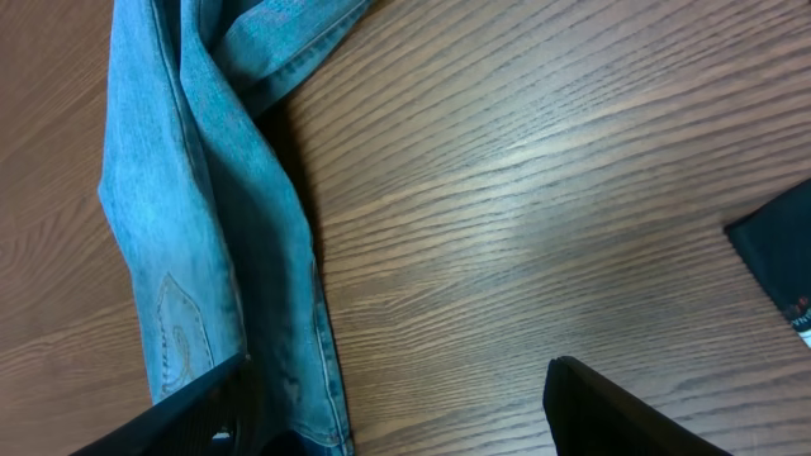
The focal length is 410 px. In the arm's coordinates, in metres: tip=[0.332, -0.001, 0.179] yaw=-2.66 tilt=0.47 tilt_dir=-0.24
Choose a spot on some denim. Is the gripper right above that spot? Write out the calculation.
Denim: pixel (212, 56)
Going straight down, the gripper lands at: (506, 247)
Offset right in the image ≈ -0.187 m
Offset up in the image ≈ 0.124 m
Image right, in the arm's axes = (cos(yaw), sin(yaw)) = (cos(-2.66), sin(-2.66)) = (-0.886, -0.463)
Image up, in the arm's axes = (-sin(yaw), cos(yaw)) = (0.463, -0.886)
Move = offset right × image right + offset up × image up = -0.187 × (-0.886, -0.463) + 0.124 × (0.463, -0.886) = (0.223, -0.023) m
Goal = tip + move = (0.332, -0.001) + (0.223, -0.023) = (0.555, -0.024) m
Length of the move = √(0.223² + (-0.023)²) = 0.224 m
Lined up (within 0.02 m)? 0.224 ≥ 0.02, so no
